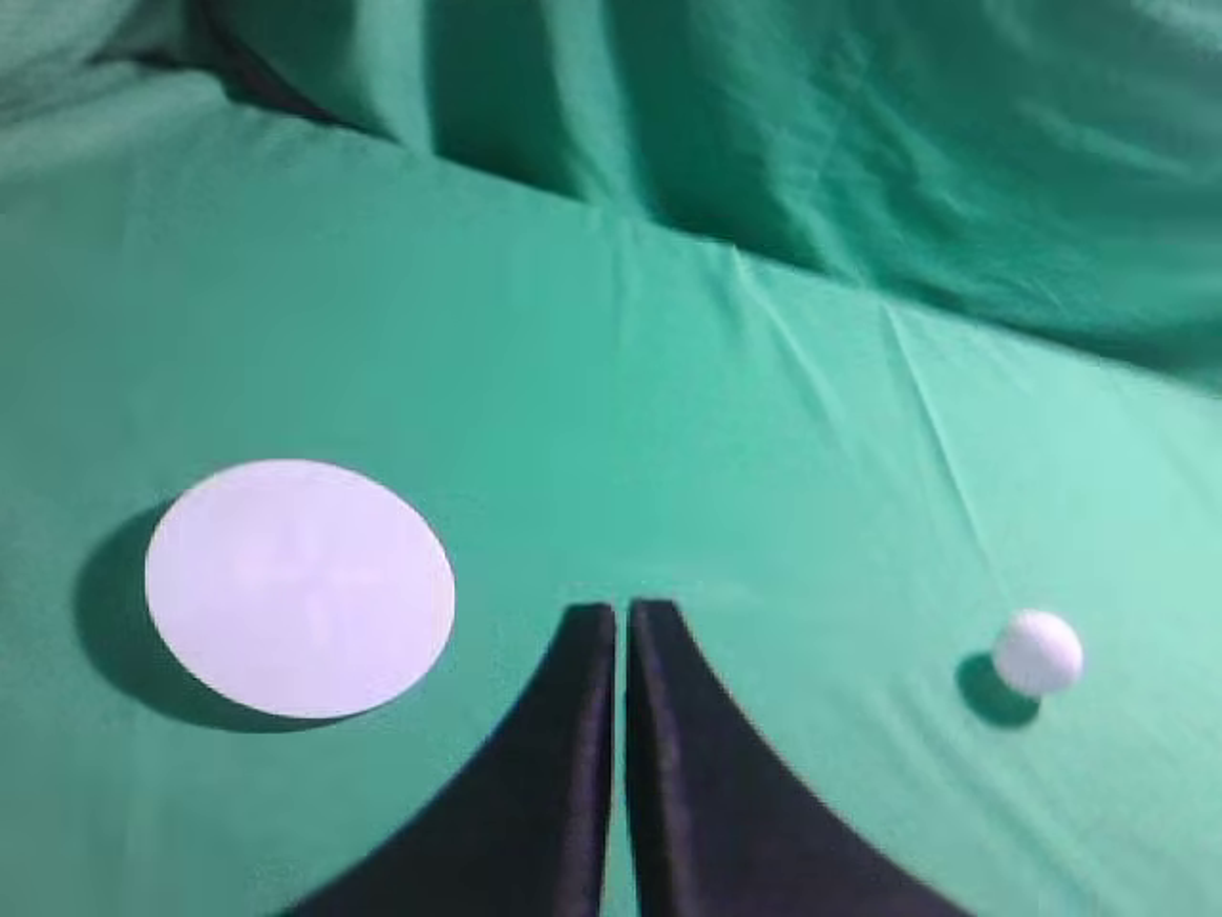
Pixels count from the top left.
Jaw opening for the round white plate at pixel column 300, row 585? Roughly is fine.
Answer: 115 mm.
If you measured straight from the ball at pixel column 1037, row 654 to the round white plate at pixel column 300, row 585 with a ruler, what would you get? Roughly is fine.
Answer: 326 mm.
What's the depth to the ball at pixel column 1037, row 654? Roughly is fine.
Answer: 434 mm.
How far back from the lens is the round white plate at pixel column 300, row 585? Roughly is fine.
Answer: 367 mm.
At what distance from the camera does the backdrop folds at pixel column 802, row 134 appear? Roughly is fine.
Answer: 699 mm.
